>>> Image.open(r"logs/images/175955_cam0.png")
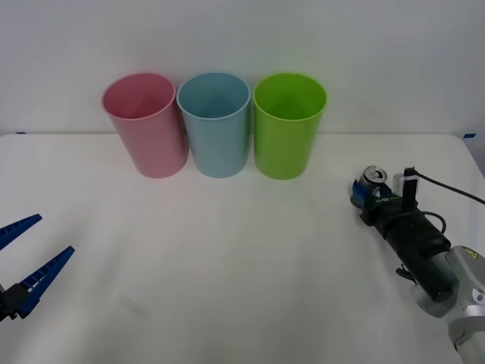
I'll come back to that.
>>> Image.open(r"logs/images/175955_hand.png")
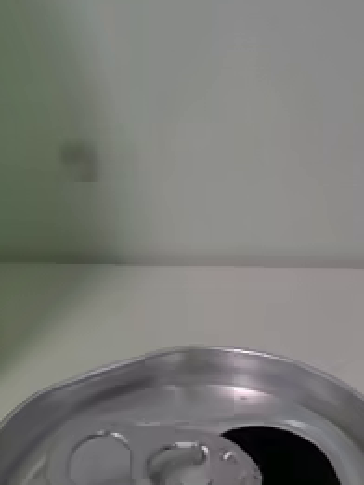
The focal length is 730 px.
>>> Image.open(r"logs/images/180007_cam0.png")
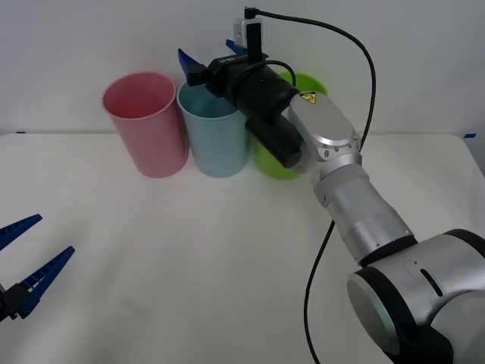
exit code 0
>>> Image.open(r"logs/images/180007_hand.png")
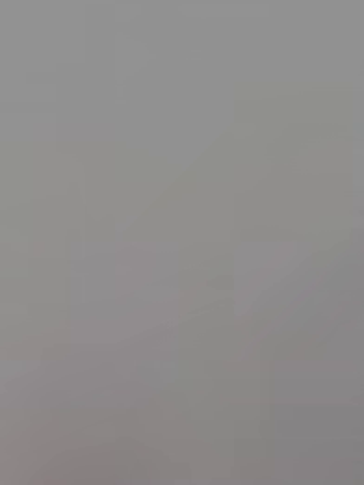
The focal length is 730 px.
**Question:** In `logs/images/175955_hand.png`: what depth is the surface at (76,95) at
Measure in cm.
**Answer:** That's 32.2 centimetres.

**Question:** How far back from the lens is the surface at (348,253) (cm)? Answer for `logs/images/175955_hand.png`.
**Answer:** The depth is 33.2 centimetres.

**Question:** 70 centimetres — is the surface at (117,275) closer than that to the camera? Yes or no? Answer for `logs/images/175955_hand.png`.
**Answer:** Yes.

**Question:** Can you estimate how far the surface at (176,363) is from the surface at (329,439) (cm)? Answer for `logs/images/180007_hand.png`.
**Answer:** The distance is about 5.3 centimetres.

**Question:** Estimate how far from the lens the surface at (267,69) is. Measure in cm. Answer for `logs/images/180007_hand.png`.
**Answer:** I'd estimate 19.3 centimetres.

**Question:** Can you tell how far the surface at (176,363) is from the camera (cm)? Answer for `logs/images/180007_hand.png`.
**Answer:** I'd say 22.4 centimetres.

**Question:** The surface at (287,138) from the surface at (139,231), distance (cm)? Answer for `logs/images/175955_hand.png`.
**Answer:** About 8.1 centimetres apart.

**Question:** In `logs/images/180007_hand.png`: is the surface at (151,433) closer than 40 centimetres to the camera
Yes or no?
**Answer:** Yes.

